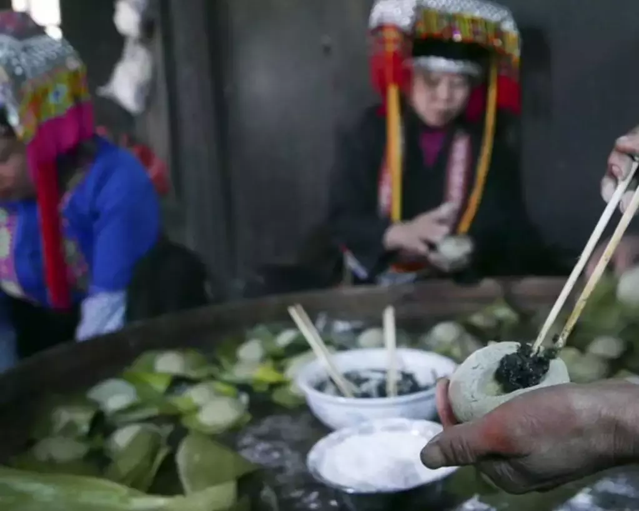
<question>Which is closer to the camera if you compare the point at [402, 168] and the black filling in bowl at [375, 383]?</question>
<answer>The black filling in bowl at [375, 383] is closer.</answer>
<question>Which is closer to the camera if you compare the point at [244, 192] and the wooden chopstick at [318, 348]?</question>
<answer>The wooden chopstick at [318, 348] is closer.</answer>
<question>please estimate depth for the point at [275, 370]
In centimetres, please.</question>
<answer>The point at [275, 370] sits about 143.6 cm away.</answer>
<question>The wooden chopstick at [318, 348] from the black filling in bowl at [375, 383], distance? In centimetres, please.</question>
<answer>8.0 cm or so.</answer>
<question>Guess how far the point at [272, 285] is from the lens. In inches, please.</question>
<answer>Close to 72.0 in.</answer>
